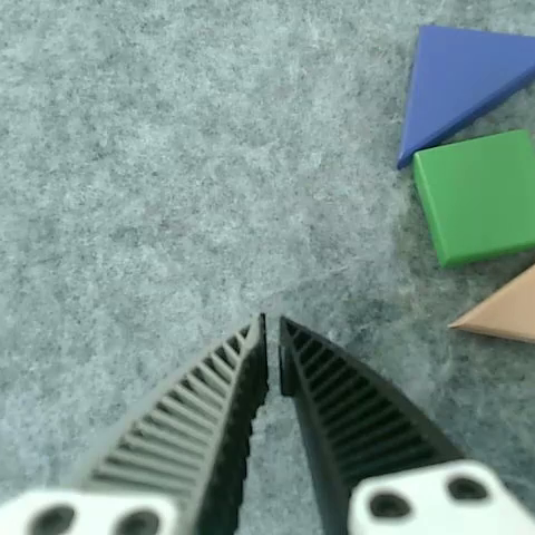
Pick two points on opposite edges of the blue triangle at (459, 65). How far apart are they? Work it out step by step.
True size ≈ 3.3 cm
Edge pixels: (432, 25), (490, 111)
Size in pixels = √((490 − 432)² + (111 − 25)²) = 104 px
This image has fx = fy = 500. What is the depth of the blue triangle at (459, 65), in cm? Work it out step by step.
Distance = focal length × true size / size in pixels = 500 × 3.3 / 104 = 15.9 cm
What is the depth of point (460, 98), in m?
0.154
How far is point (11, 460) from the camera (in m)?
0.145
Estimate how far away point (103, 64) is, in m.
0.172
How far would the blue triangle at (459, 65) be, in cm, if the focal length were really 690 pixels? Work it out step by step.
Distance = focal length × true size / size in pixels = 690 × 3.3 / 104 = 21.9 cm
